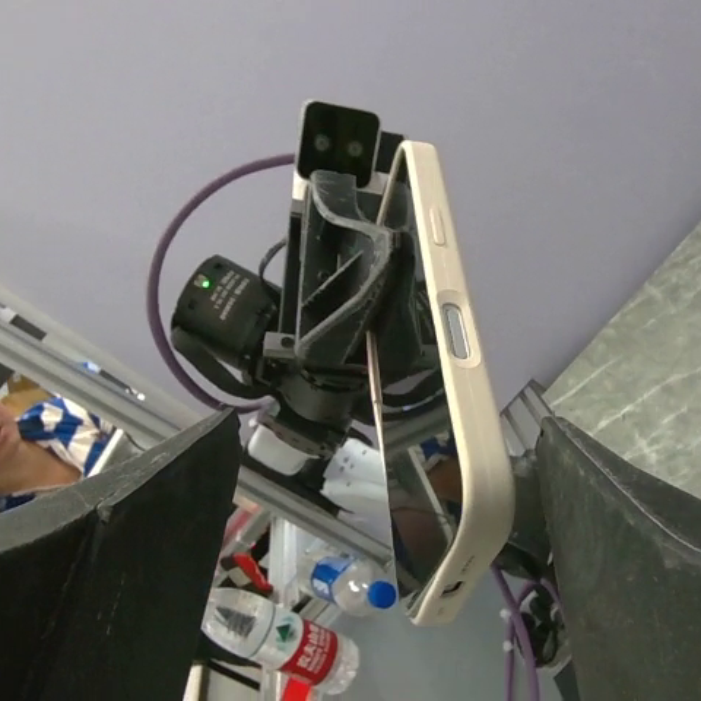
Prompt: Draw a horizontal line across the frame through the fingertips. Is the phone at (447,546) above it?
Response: no

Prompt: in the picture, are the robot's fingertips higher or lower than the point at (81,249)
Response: lower

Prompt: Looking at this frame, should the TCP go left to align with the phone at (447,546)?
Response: no

